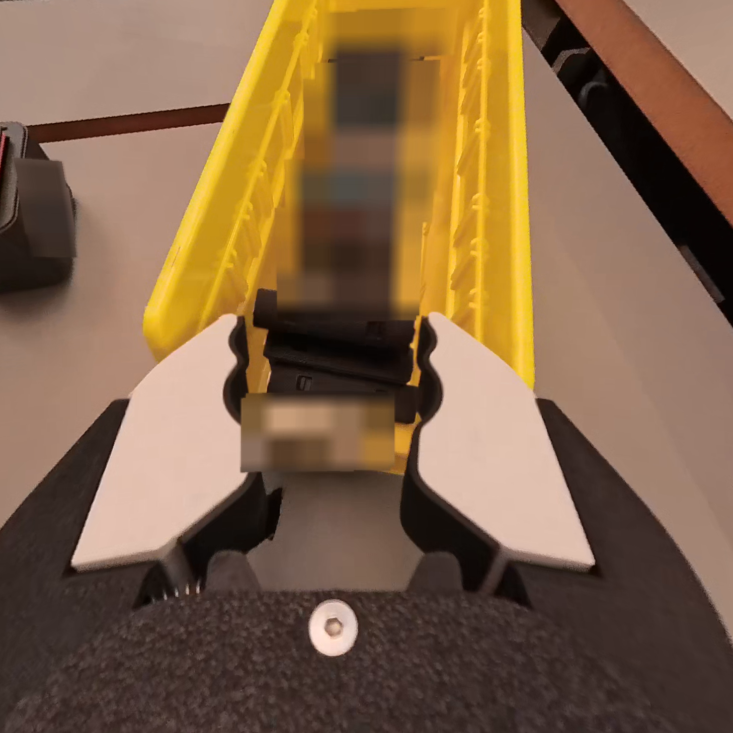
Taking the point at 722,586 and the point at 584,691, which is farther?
the point at 722,586

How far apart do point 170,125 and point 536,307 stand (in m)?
0.274

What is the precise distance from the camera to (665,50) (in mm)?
256

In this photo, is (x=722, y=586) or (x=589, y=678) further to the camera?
(x=722, y=586)

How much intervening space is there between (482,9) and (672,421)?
243mm

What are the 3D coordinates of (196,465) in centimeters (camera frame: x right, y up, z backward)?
(-3.2, -1.8, -7.4)

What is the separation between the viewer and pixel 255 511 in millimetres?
75

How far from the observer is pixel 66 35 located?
286mm

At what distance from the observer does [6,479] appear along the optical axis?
176 mm

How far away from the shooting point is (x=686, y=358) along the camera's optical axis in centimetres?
24.2

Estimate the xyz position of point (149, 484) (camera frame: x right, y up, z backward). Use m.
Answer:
(-0.039, -0.020, -0.070)

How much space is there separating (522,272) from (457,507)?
0.265 feet

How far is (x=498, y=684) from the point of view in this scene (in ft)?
0.159

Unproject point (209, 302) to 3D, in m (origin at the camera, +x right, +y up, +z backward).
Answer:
(-0.053, 0.022, -0.129)

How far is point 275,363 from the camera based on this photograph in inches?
6.06

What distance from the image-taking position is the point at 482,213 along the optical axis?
0.160 m

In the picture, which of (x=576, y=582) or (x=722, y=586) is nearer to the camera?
(x=576, y=582)

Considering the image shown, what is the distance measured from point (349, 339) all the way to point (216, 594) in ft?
0.344

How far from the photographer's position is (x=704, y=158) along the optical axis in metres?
0.250

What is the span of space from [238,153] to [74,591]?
13.9 cm
